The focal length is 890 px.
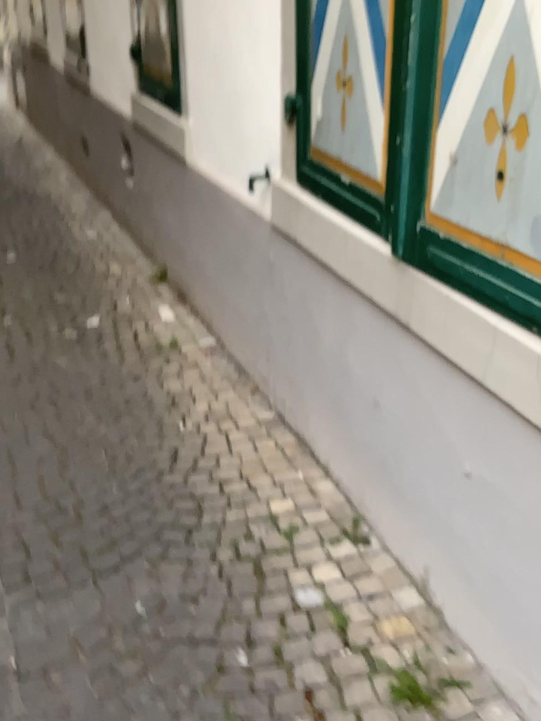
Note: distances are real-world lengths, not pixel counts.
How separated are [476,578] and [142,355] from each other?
221cm

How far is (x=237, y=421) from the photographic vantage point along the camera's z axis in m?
3.22

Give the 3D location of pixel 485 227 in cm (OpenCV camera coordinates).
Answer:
(43, -27, 178)

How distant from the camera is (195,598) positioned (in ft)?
7.63

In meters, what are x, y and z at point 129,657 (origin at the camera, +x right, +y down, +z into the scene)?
(-0.34, 0.71, 2.14)

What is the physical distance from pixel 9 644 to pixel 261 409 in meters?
1.37

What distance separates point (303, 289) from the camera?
2851mm

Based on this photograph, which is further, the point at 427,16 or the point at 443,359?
the point at 443,359

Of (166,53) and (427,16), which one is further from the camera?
(166,53)

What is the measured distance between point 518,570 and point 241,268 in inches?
76.3

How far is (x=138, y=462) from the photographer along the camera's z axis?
3.00 metres

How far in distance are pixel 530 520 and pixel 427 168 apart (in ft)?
2.57

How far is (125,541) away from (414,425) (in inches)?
37.1

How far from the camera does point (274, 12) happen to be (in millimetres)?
2768

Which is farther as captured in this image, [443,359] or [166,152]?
[166,152]

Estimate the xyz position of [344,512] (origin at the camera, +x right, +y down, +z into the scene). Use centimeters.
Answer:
(22, 45, 262)

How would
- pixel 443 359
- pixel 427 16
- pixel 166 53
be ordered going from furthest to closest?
1. pixel 166 53
2. pixel 443 359
3. pixel 427 16

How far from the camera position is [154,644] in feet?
7.15

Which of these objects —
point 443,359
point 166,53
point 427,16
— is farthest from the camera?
point 166,53

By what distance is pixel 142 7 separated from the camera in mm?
4420

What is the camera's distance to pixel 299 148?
270 centimetres

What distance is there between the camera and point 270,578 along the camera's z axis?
2380 millimetres

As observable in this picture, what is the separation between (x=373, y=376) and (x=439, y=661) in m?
0.75
